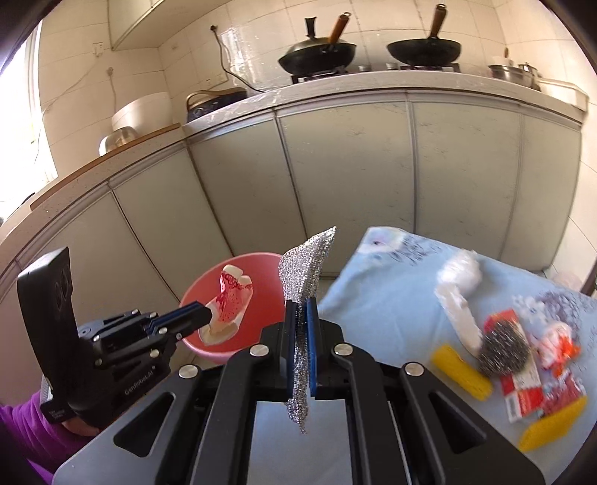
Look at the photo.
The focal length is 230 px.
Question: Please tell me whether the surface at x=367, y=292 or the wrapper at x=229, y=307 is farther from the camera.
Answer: The surface at x=367, y=292

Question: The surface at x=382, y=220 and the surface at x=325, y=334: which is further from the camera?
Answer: The surface at x=382, y=220

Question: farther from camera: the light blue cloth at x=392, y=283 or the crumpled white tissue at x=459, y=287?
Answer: The light blue cloth

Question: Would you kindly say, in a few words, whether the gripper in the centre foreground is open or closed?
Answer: Closed, on a silvery strip

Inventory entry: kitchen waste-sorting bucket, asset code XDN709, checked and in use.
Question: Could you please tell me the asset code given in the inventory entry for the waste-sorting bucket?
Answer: The asset code is XDN709.

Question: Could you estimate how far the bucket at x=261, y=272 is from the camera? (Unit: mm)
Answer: Approx. 443 mm

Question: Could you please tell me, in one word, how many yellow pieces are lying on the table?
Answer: Two

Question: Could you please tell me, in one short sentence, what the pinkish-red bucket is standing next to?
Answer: The bucket is next to a table covered with a light blue cloth.

